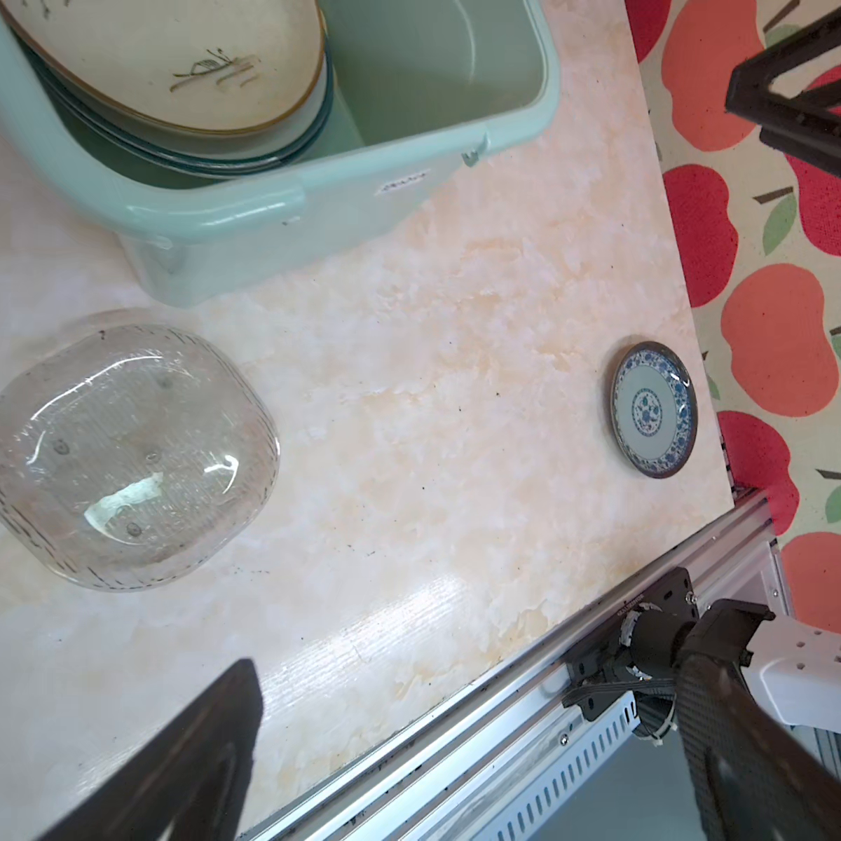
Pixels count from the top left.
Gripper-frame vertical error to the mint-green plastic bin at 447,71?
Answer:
up by 137 millimeters
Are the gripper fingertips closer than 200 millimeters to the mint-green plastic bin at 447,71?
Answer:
no
